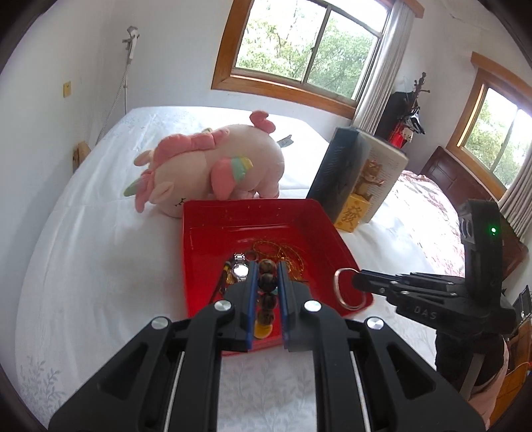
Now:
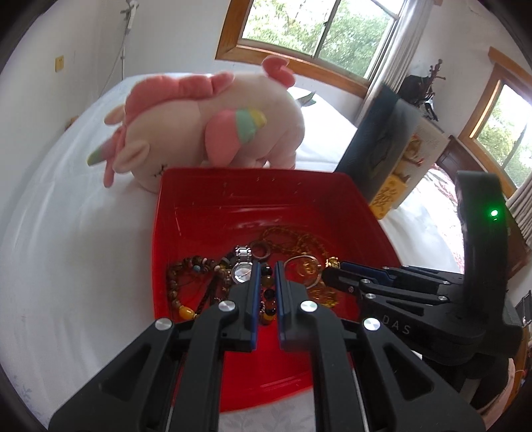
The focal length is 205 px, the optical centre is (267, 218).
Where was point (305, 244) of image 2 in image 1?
[284, 252]
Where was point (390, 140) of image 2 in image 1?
[349, 170]
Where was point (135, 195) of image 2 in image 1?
[158, 219]
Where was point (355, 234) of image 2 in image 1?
[323, 244]
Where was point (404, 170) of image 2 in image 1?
[367, 191]
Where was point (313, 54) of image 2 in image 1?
[302, 79]
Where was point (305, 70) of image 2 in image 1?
[295, 96]
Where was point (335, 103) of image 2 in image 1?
[322, 127]
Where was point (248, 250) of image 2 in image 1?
[243, 256]
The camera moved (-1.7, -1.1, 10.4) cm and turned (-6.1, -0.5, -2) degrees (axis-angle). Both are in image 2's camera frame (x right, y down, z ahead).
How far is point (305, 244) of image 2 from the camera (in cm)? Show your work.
Same point in image 1: (284, 252)
Lens distortion: small
Corrected for the turn = (284, 252) rotated by (6.1, 0.5, 2) degrees = (285, 230)
Parallax in x = 285 - 305 = -20 px
Pixels from centre = 285 - 267 = 18 px
Depth = (focal length × move right - pixels from centre × move ahead) / parallax = (205 × (-1.7) - 18 × 10.4) / (-20) = (-348.5 - 187.2) / (-20) = -535.7 / (-20) = 26.8 cm
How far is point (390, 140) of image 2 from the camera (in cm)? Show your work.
Same point in image 1: (349, 170)
Lens distortion: too large to triangulate
Estimated depth ≈ 24.5 cm
